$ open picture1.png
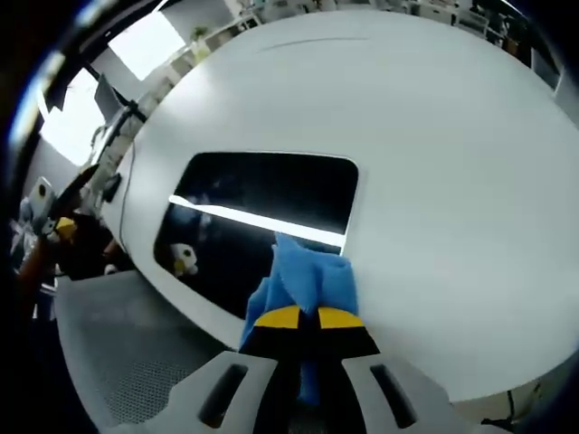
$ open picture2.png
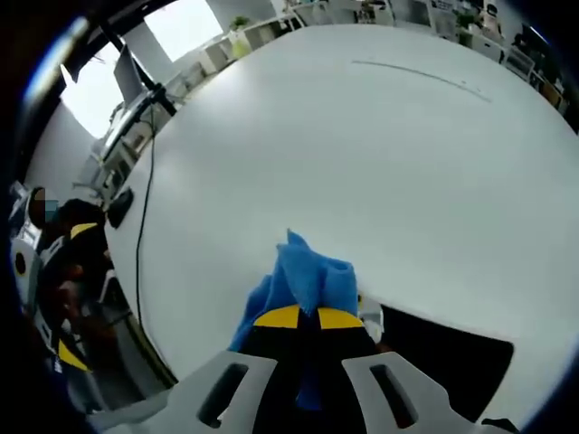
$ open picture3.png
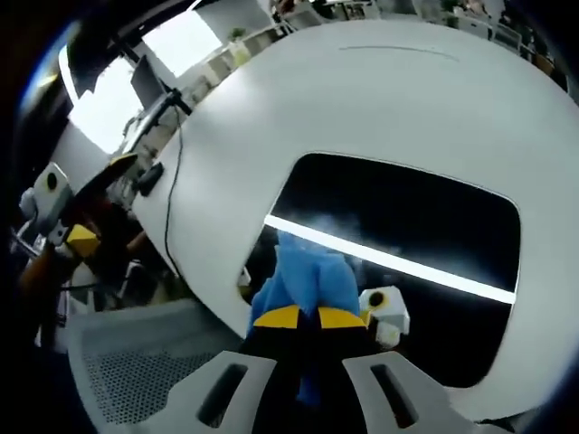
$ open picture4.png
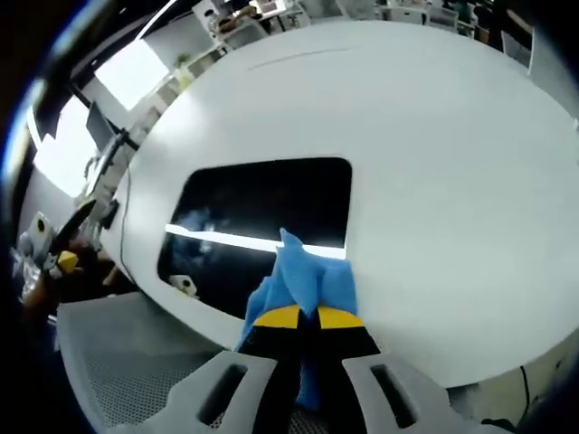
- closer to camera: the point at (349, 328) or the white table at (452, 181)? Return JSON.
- {"value": "point at (349, 328)"}
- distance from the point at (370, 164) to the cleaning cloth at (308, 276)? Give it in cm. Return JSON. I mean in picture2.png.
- {"value_cm": 12.2}
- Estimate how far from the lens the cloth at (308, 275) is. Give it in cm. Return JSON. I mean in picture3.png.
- {"value_cm": 11.1}
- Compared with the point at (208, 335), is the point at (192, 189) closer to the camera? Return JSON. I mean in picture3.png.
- {"value": false}
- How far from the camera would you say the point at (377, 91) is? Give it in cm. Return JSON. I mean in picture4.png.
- {"value_cm": 20.3}
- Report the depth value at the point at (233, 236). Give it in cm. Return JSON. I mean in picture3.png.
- {"value_cm": 19.1}
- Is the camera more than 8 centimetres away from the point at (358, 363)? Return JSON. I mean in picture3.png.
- {"value": false}
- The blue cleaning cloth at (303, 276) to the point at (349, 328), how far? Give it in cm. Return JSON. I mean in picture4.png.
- {"value_cm": 4.1}
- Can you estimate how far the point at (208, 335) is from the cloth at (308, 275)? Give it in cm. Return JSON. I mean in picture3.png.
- {"value_cm": 13.6}
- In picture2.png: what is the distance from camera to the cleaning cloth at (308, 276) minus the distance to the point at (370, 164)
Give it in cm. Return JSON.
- {"value_cm": -5.7}
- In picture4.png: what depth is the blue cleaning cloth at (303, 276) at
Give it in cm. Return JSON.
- {"value_cm": 10.9}
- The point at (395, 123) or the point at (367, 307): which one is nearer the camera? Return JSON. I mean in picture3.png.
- {"value": "point at (367, 307)"}
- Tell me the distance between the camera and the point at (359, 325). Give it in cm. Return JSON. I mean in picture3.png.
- {"value_cm": 8.3}
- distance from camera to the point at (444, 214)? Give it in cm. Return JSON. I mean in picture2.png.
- {"value_cm": 13.0}
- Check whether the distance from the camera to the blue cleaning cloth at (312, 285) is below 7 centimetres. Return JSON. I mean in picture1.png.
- {"value": false}
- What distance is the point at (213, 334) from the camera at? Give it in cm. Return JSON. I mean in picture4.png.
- {"value_cm": 14.6}
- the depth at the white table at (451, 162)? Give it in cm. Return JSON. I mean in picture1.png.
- {"value_cm": 13.2}
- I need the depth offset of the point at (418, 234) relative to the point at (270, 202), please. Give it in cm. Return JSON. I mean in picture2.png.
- {"value_cm": -4.9}
